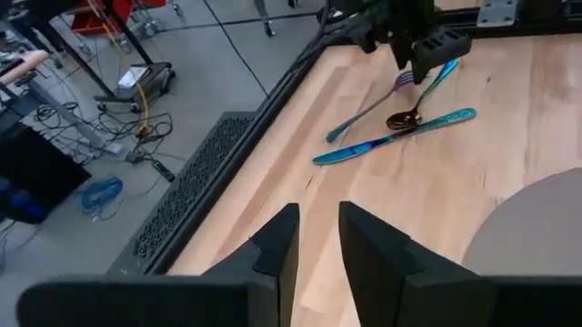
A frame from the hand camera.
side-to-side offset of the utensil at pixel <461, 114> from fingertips Right 8.6 inches.
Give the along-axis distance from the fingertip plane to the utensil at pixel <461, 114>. Roughly 12.0 inches.
